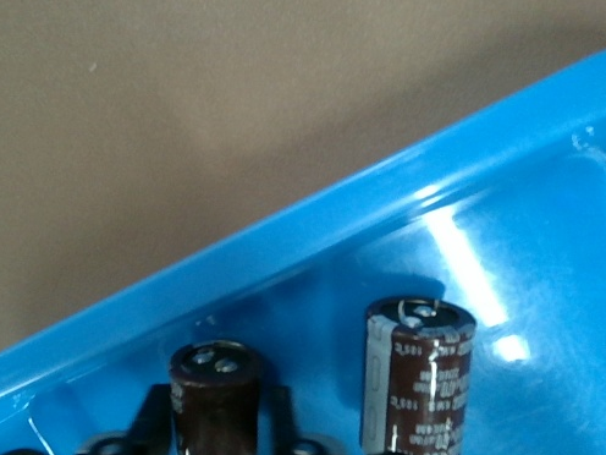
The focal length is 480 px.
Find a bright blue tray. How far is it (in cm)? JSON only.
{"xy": [501, 217], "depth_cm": 13.7}
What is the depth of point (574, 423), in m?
0.151
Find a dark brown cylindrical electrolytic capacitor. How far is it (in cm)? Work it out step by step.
Position in the image: (215, 376)
Edges: (177, 439), (255, 439)
Apparent size = 255 - 177 = 78 px
Real size ~ 2.3 cm
Distance = focal length * real size / apparent size = 480 * 2.3 / 78 = 14.2 cm
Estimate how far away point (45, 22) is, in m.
0.144
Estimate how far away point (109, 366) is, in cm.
16.8
